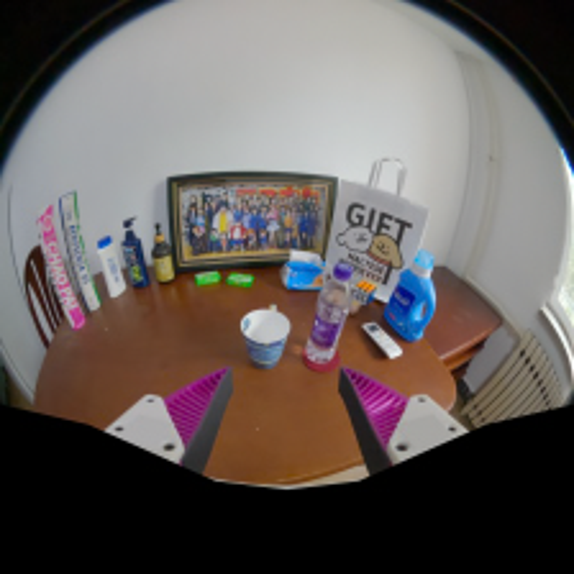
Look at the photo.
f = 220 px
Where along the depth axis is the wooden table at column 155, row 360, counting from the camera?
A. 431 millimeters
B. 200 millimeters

A.

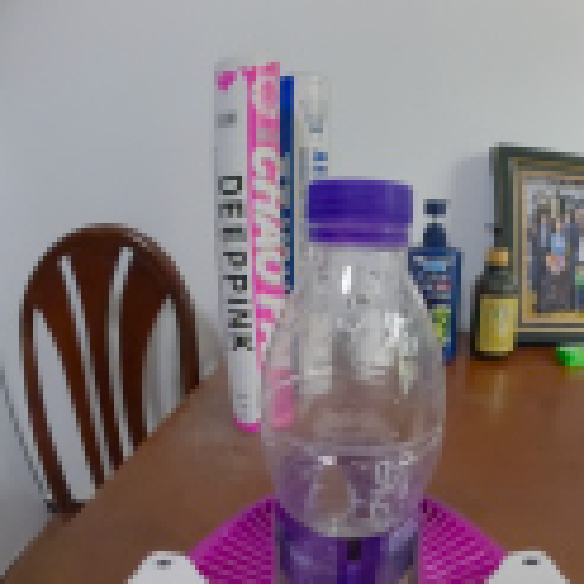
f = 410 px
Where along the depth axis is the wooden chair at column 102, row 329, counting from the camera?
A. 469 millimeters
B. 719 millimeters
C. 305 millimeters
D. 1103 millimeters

B.

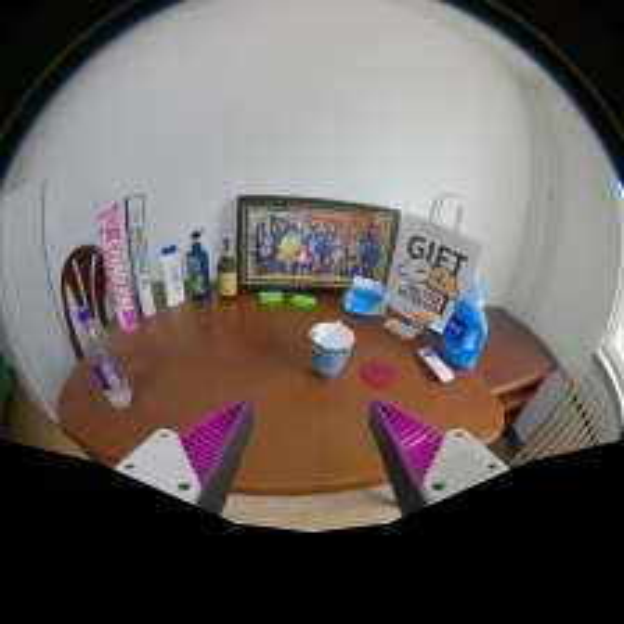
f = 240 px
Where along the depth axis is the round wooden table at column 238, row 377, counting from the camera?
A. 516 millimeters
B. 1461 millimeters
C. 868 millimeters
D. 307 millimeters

A.

